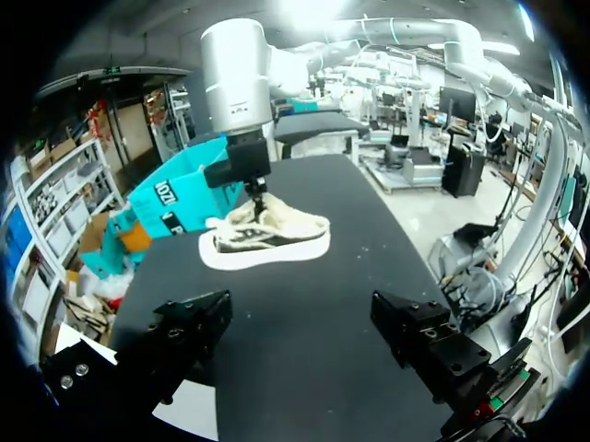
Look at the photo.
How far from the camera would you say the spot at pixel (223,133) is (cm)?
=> 25.1 cm or so.
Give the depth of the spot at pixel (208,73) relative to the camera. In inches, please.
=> About 7.5 in from the camera.
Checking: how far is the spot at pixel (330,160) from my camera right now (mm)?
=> Close to 731 mm.
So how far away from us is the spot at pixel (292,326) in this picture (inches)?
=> The spot at pixel (292,326) sits about 10.2 in away.
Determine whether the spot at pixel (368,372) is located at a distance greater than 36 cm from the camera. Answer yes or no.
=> No
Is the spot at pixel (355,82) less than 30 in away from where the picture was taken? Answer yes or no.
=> No
